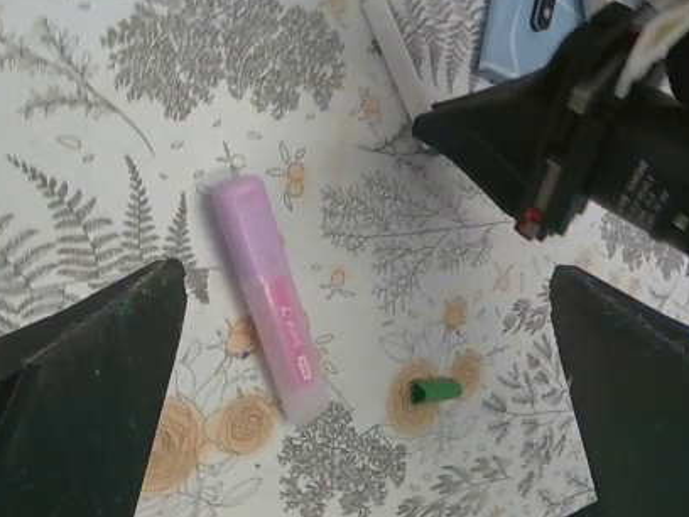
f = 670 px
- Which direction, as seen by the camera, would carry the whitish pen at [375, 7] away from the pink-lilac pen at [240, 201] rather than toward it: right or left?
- right
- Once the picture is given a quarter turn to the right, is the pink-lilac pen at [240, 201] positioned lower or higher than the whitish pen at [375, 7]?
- higher
